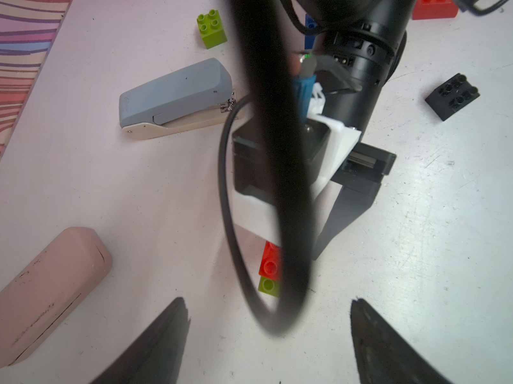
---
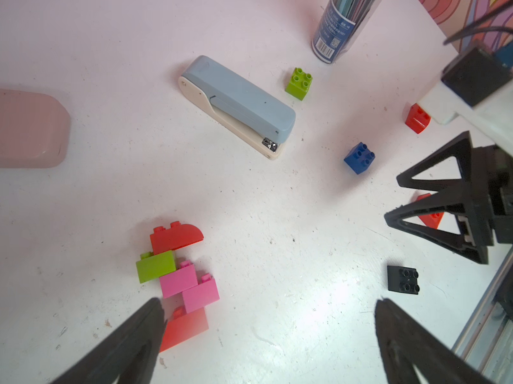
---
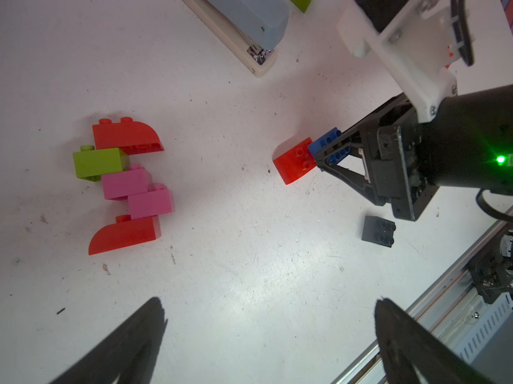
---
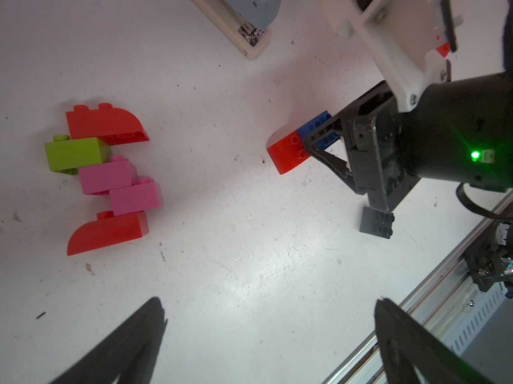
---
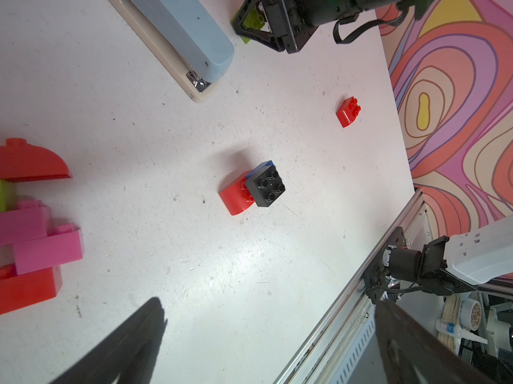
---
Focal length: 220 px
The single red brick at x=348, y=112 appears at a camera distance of 400 millimetres.
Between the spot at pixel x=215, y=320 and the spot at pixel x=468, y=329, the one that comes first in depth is the spot at pixel x=215, y=320.
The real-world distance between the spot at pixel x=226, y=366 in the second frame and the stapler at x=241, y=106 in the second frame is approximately 262 millimetres.
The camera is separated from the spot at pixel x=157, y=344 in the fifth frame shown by 94 millimetres.
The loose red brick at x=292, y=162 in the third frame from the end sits 243 millimetres from the camera.
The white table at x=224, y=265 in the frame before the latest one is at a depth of 220 millimetres.
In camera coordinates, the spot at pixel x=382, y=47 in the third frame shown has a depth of 132 millimetres.
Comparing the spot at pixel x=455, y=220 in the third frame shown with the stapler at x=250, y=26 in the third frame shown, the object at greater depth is the spot at pixel x=455, y=220 in the third frame shown.
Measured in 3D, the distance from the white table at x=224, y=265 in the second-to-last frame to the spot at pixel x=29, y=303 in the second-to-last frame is 151 millimetres.
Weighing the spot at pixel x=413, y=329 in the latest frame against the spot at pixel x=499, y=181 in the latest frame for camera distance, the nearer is the spot at pixel x=413, y=329 in the latest frame.
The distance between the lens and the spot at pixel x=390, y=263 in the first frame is 219 millimetres.
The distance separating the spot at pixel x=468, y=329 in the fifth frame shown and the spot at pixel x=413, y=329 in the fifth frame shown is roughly 889 millimetres.
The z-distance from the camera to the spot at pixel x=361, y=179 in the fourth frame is 150 millimetres.
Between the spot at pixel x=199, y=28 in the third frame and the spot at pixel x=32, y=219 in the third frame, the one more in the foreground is the spot at pixel x=32, y=219 in the third frame.
